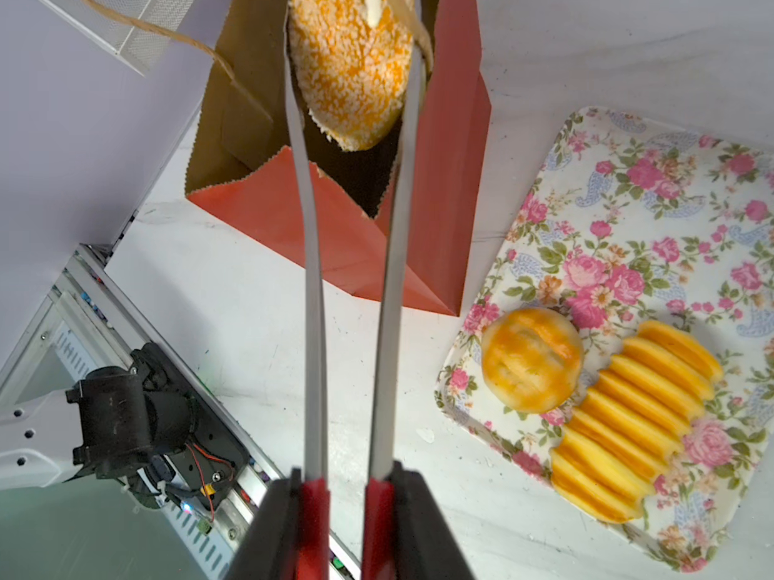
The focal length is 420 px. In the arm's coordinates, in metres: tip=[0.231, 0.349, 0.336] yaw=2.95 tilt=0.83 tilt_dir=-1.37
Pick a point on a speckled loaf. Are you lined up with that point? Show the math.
Speckled loaf: at (346, 22)
Where the gripper would land if lowered straight down: (344, 498)
Error right in the image ≈ -0.003 m
Error up in the image ≈ 0.131 m
Image right, in the arm's axes = (cos(yaw), sin(yaw)) = (cos(2.95), sin(2.95)) = (-0.982, 0.190)
Image up, in the arm's axes = (-sin(yaw), cos(yaw)) = (-0.190, -0.982)
Move = error right * image right + error up * image up = -0.003 * (-0.982, 0.190) + 0.131 * (-0.190, -0.982) = (-0.022, -0.129) m
Target = tip + move = (0.231, 0.349) + (-0.022, -0.129) = (0.209, 0.220) m
Distance to move = sqrt((-0.022)^2 + (-0.129)^2) = 0.131 m
Lined up (within 0.02 m)? 0.131 >= 0.02, so no
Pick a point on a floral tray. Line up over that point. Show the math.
Floral tray: at (724, 228)
Where the gripper would land if lowered straight down: (344, 498)
Error right in the image ≈ 0.199 m
Error up in the image ≈ 0.142 m
Image right, in the arm's axes = (cos(yaw), sin(yaw)) = (cos(2.95), sin(2.95)) = (-0.982, 0.190)
Image up, in the arm's axes = (-sin(yaw), cos(yaw)) = (-0.190, -0.982)
Move = error right * image right + error up * image up = 0.199 * (-0.982, 0.190) + 0.142 * (-0.190, -0.982) = (-0.222, -0.102) m
Target = tip + move = (0.231, 0.349) + (-0.222, -0.102) = (0.009, 0.247) m
Distance to move = sqrt((-0.222)^2 + (-0.102)^2) = 0.244 m
Lined up already (within 0.02 m)? 0.244 >= 0.02, so no
